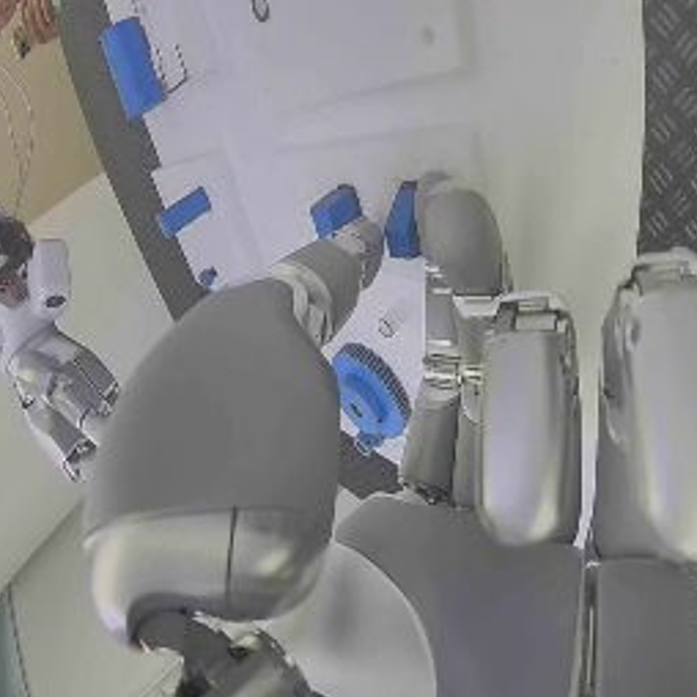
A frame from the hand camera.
What's the distance from my viewpoint to the point at (x=122, y=270) in centimeters? Number only.
119.8

Find the depth of the point at (x=583, y=45). In centimeters, please. Number only.
6.9

Estimate the distance from the camera to the point at (x=541, y=138). In centimeters, please. Number only.
9.0

Compute the depth of the point at (x=580, y=80) in camera coordinates. In centimeters, please. Number only.
7.4

From the camera's point of view, is the point at (x=437, y=75) more than 25 centimeters away? Reply YES or NO.
NO

Would you say the point at (x=201, y=122) is behind the point at (x=182, y=61), depth-wise, from the camera's view? Reply YES or NO.
YES

